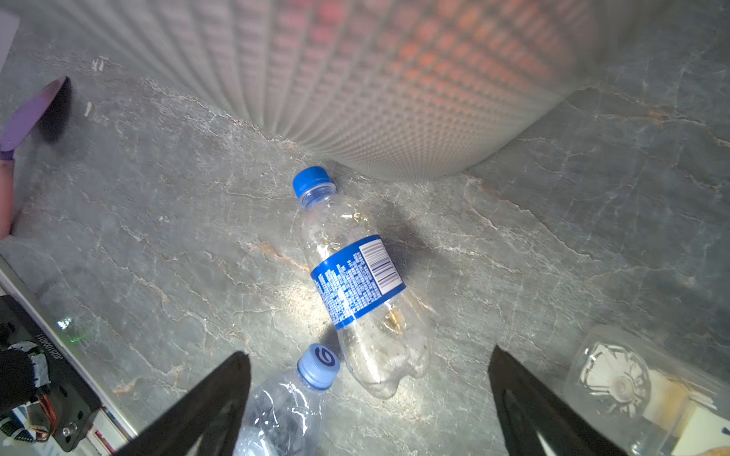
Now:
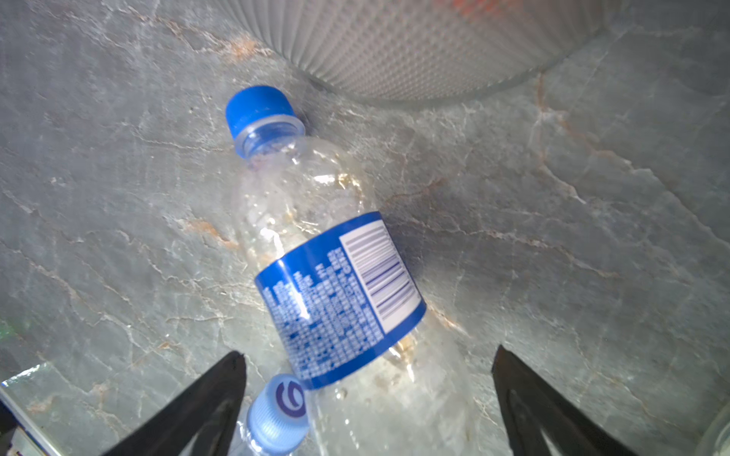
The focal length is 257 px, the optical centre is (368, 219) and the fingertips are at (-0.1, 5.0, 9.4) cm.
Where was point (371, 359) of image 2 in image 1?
[375, 307]
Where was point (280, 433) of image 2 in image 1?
[321, 375]
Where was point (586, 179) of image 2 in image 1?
[496, 216]
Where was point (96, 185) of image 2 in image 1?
[191, 221]
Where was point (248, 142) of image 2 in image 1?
[306, 198]
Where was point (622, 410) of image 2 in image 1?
[531, 357]
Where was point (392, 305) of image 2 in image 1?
[386, 281]
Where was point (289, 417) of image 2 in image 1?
[325, 365]
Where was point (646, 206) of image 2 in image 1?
[530, 230]
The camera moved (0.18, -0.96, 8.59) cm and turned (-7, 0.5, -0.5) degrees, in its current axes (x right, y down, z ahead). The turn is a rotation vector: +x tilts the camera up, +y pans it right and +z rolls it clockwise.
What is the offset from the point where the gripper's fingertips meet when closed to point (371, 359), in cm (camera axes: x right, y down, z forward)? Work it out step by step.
Match in image 1: (375, 307)
Lens distortion: small
Corrected for the turn = (375, 307) rotated by (7, -0.5, 0.5) degrees = (372, 273)
Disparity in y = 273 - 359 = -86 px
Pixels from centre = 273 - 219 = 54 px
Depth = (focal length * move down - pixels from centre * move ahead) / disparity = (257 * (-0.96) - 54 * 8.59) / (-86) = (-246.72 - 463.86) / (-86) = -710.58 / (-86) = 8.3 cm
Right of the camera ≈ 0.1 cm
Down from the camera ≈ 4.2 cm
From the fingertips = (right, down, depth) - fingertips = (0.1, 4.2, 8.3) - (-0.1, 5.0, 9.4) = (0.2, -0.8, -1.1) cm
Between the fingers? maybe
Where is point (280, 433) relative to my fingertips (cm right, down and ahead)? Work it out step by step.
Match in image 1: (321, 375)
Lens distortion: small
Corrected for the turn = (321, 375) rotated by (7, -0.5, 0.5) degrees = (321, 335)
Disparity in y = 335 - 433 = -98 px
Pixels from centre = 335 - 219 = 116 px
Depth = (focal length * move down - pixels from centre * move ahead) / disparity = (257 * (-0.96) - 116 * 8.59) / (-98) = (-246.72 - 996.44) / (-98) = -1243.16 / (-98) = 12.7 cm
Right of the camera ≈ -4.4 cm
Down from the camera ≈ 10.0 cm
From the fingertips = (right, down, depth) - fingertips = (-4.4, 10.0, 12.7) - (-0.1, 5.0, 9.4) = (-4.3, 5.0, 3.3) cm
Between the fingers? no
